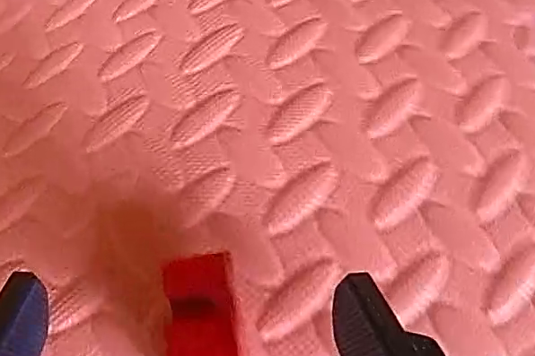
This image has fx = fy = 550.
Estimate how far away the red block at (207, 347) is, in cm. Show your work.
Actual size ≈ 1.6 cm
Edges: (165, 355), (238, 342)
Size in pixels = √((238 - 165)² + (355 - 342)²) = 74 px
Distance from the camera = focal length · actual size / size in pixels = 550 · 1.6 / 74 = 11.9 cm
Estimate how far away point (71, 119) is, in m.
0.195
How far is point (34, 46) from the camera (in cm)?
22.1
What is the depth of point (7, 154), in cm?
19.2
